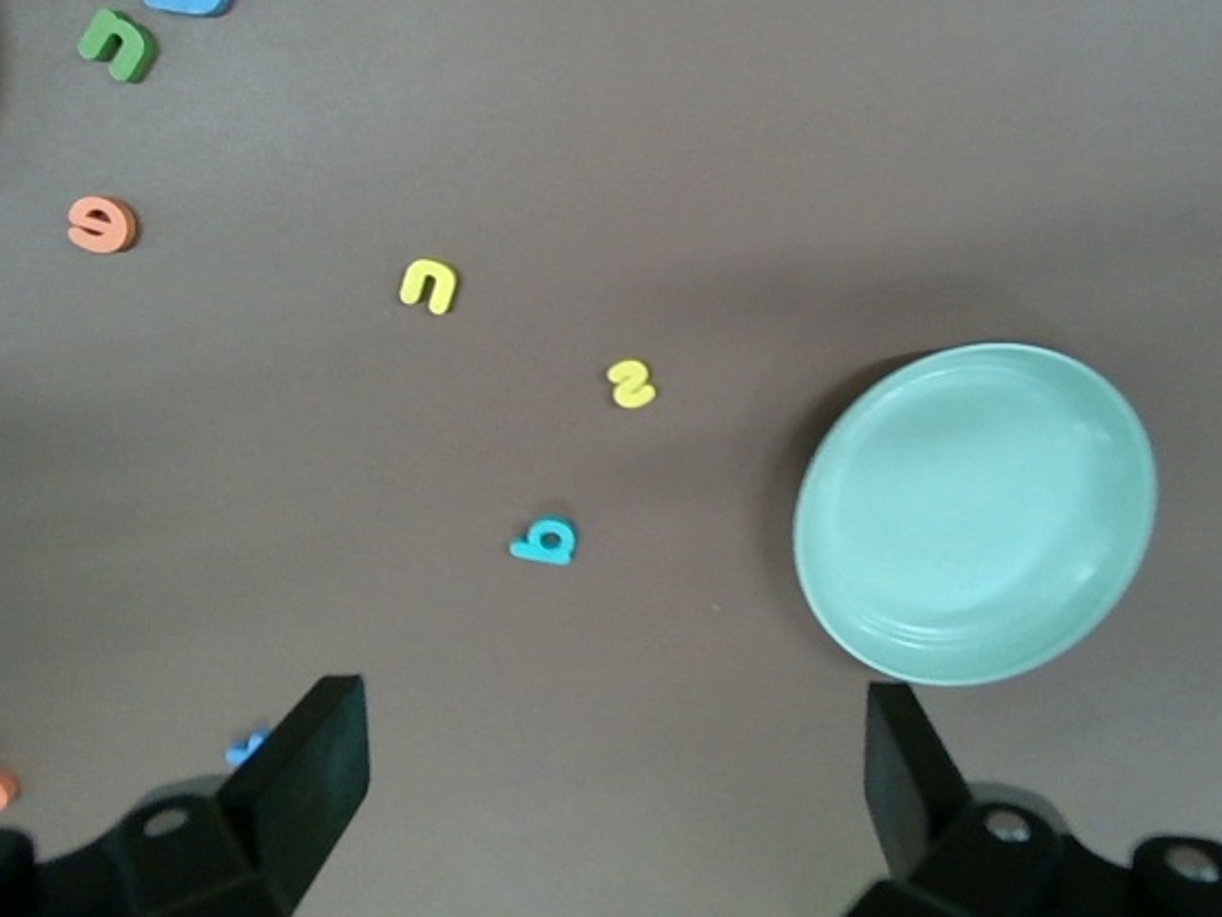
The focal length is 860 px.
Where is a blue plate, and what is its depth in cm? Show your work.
Pixel: (977, 501)
Endpoints: (795, 513), (1152, 513)
Size in the image = 1152 - 795 = 357 px
True size ≈ 19.6 cm
Depth = focal length · true size / size in the image = 860 · 19.6 / 357 = 47.2 cm
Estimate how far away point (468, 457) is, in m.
0.447
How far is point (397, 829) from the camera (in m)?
0.506
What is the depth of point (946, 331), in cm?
45.1
